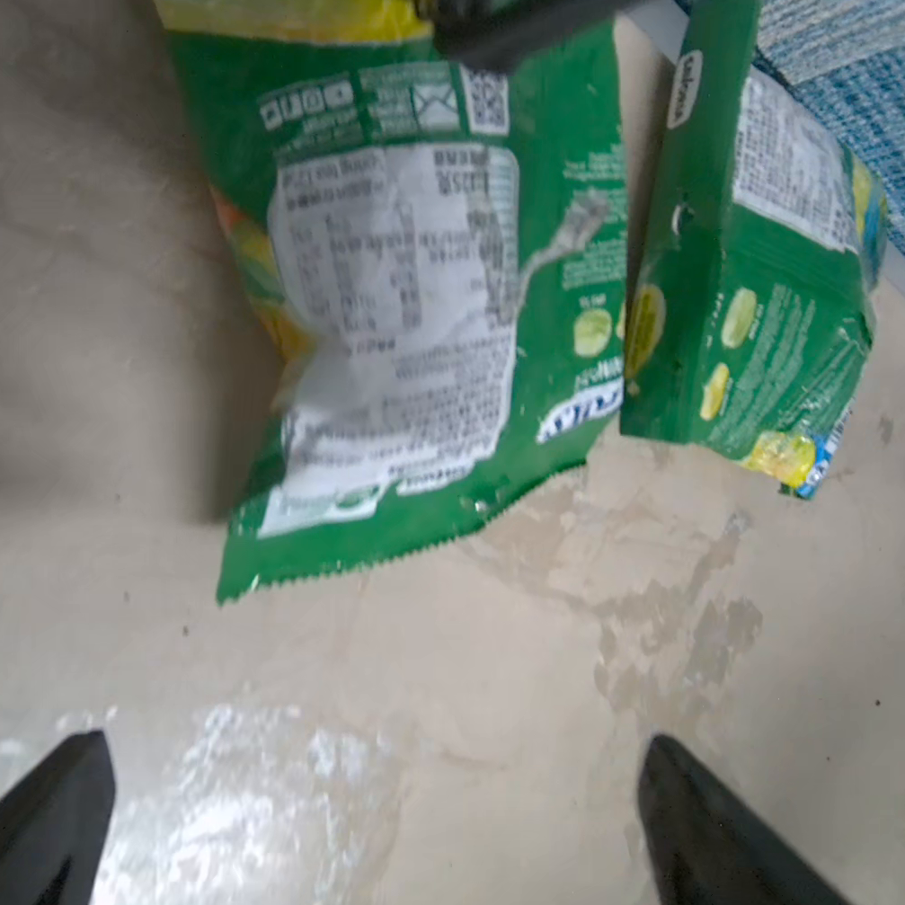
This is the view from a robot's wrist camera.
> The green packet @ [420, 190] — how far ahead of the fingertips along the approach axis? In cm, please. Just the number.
5.4
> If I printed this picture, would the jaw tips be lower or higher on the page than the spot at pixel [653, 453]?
lower
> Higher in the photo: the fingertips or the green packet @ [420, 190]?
the green packet @ [420, 190]
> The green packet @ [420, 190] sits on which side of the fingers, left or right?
right
